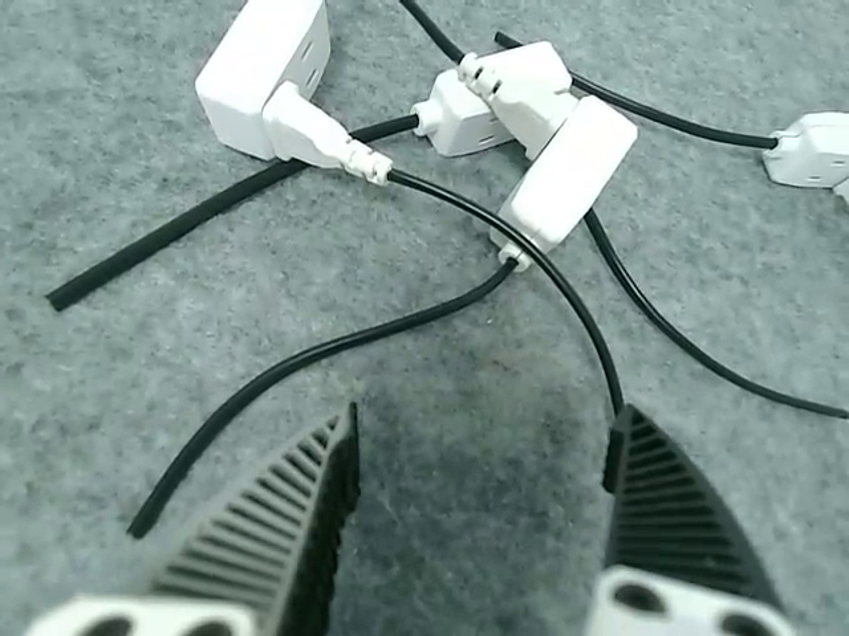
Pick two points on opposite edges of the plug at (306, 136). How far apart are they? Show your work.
Physical size ≈ 3.2 cm
Edges: (266, 104), (356, 176)
Size in the image = √((356 − 266)² + (176 − 104)²) = 115 px
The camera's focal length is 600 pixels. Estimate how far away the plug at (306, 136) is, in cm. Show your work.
Depth = focal length × physical size / size in the image = 600 × 3.2 / 115 = 16.7 cm
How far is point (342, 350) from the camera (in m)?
0.175
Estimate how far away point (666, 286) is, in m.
0.223
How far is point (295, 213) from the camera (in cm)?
19.1
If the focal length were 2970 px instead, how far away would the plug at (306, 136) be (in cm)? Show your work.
Depth = focal length × physical size / size in the image = 2970 × 3.2 / 115 = 82.6 cm
